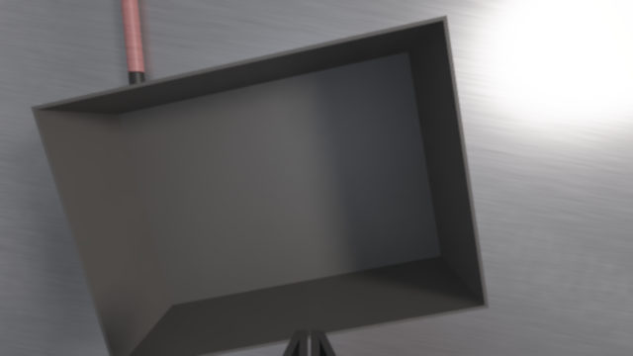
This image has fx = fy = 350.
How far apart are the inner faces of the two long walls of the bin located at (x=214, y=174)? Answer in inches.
6.7 in

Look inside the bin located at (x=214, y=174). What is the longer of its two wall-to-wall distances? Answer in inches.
9.4 in

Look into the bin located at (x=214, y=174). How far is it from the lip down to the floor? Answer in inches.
3.3 in

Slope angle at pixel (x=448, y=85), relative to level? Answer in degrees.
89 degrees

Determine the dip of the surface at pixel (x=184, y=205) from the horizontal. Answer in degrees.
0 degrees

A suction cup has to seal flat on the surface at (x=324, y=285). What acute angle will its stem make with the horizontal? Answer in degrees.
0 degrees

